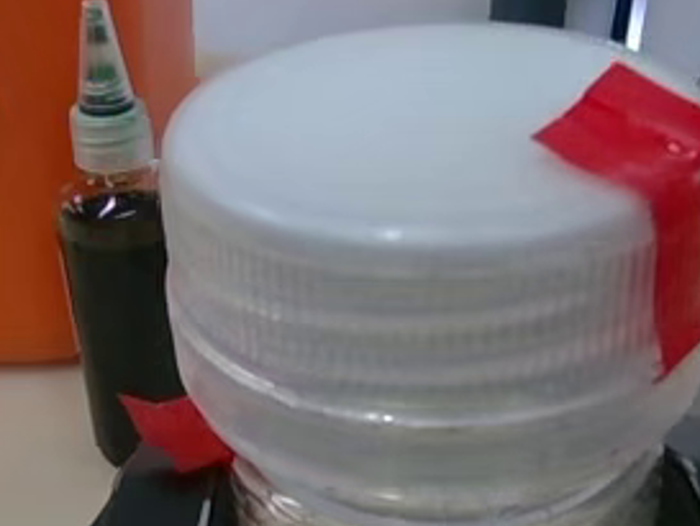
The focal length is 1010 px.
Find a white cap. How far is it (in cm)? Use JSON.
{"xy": [411, 301], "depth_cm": 5.7}
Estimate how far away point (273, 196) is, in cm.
6.0
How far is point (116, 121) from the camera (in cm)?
27.8
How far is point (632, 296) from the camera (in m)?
0.060
